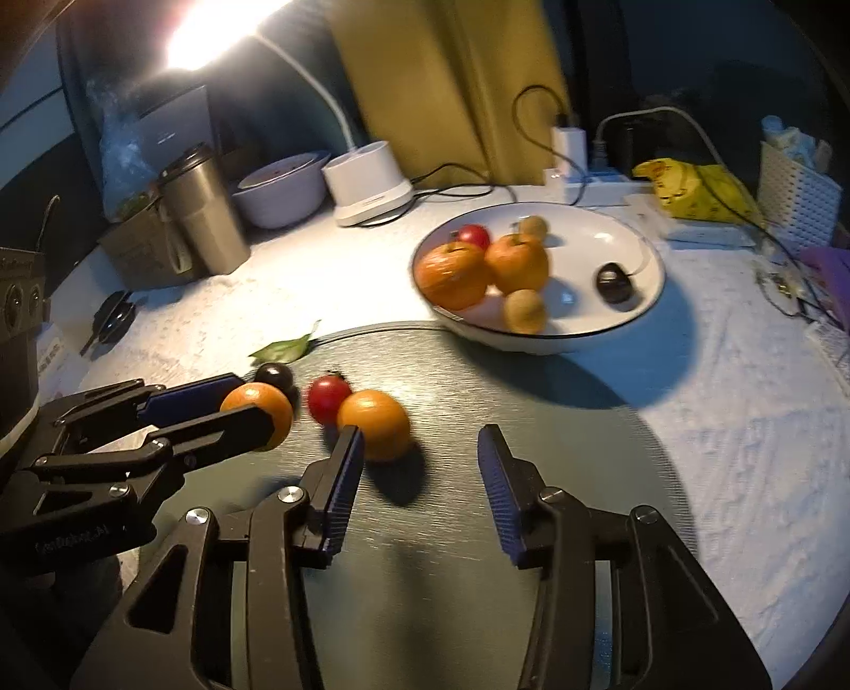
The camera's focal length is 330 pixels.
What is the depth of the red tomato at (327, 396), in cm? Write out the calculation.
Real size ≈ 2.8 cm
Edges: (315, 420), (339, 373)
Size in the image = √((339 − 315)² + (420 − 373)²) = 53 px
Depth = focal length × real size ÷ size in the image = 330 × 2.8 ÷ 53 = 17.4 cm
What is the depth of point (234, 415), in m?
0.108
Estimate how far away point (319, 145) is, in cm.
40.0
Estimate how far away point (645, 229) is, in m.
0.250
